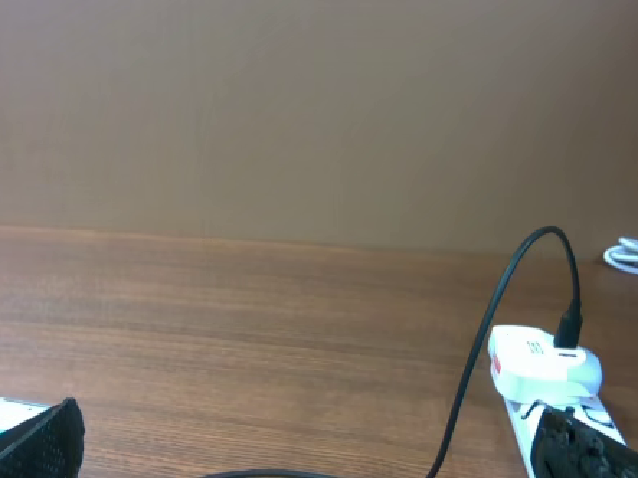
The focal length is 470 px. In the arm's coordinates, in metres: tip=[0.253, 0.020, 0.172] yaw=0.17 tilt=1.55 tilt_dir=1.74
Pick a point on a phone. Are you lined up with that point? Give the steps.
Phone: at (5, 412)
Going straight down, the gripper lands: below the image
Error right in the image ~ -0.220 m
Error up in the image ~ 0.184 m
Image right, in the arm's axes = (cos(yaw), sin(yaw)) = (cos(0.17), sin(0.17)) = (0.986, 0.169)
Image up, in the arm's axes = (-sin(yaw), cos(yaw)) = (-0.169, 0.986)
Move = error right * image right + error up * image up = -0.220 * (0.986, 0.169) + 0.184 * (-0.169, 0.986) = (-0.248, 0.144) m
Target = tip + move = (0.253, 0.020) + (-0.248, 0.144) = (0.005, 0.164) m
Length of the move = sqrt((-0.248)**2 + 0.144**2) = 0.287 m
Lined up (within 0.02 m)? 0.287 >= 0.02, so no
